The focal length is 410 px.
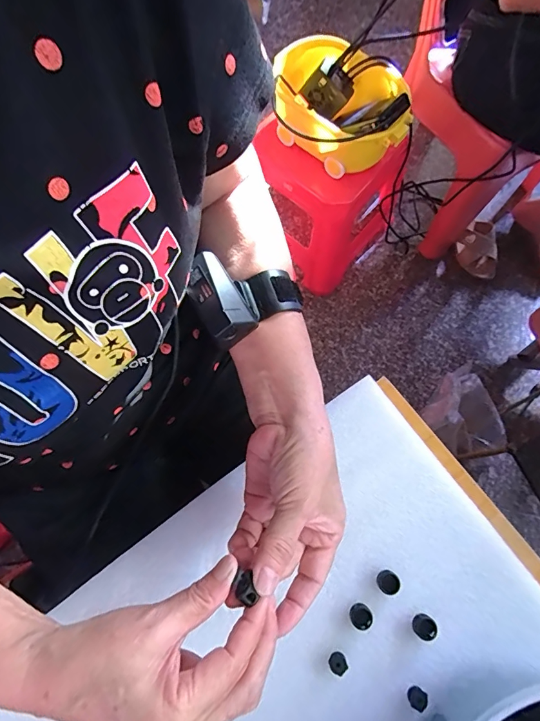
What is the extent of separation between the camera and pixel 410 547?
35.5 cm

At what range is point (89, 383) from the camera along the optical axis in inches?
10.17

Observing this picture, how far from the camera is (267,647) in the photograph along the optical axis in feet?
0.794

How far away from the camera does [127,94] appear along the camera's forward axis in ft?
0.601

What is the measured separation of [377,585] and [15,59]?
1.326 feet

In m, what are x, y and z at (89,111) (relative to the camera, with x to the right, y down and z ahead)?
(-0.079, -0.108, 0.177)

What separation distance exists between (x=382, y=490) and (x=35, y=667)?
0.277 meters

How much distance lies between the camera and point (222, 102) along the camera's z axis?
0.251 meters

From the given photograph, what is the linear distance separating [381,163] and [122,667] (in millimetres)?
886

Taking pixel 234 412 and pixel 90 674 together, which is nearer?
pixel 90 674

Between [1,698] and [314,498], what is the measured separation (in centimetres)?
20.7

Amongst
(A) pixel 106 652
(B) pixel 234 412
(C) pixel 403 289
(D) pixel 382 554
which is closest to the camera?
(A) pixel 106 652

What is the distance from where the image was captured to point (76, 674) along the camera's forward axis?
21.9 centimetres

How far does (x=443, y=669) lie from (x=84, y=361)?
1.176 ft

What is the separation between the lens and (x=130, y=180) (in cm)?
20.2

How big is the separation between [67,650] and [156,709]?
60 millimetres

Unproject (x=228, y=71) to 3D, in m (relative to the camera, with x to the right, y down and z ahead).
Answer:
(-0.025, -0.175, 0.246)

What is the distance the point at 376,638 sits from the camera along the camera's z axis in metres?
0.332

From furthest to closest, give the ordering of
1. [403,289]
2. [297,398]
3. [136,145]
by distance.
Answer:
1. [403,289]
2. [297,398]
3. [136,145]

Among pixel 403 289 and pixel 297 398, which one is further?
pixel 403 289

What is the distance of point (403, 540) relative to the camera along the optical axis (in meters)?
0.356

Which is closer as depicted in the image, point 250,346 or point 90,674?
point 90,674

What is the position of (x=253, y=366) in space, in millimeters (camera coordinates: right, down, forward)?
(-13, 5, 318)
